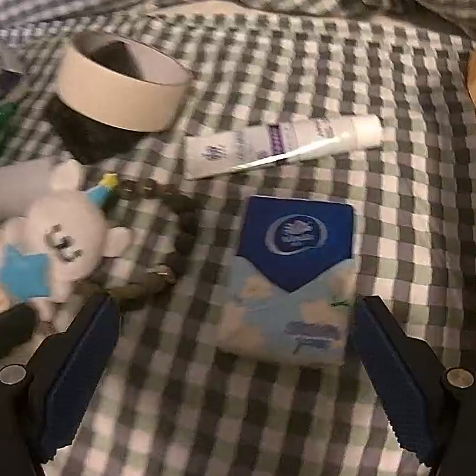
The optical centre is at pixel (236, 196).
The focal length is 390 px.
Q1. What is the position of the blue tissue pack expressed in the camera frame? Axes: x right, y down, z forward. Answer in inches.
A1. 0.9, 1.3, 6.2

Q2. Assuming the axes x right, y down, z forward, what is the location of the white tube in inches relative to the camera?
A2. 1.0, -1.1, 8.4

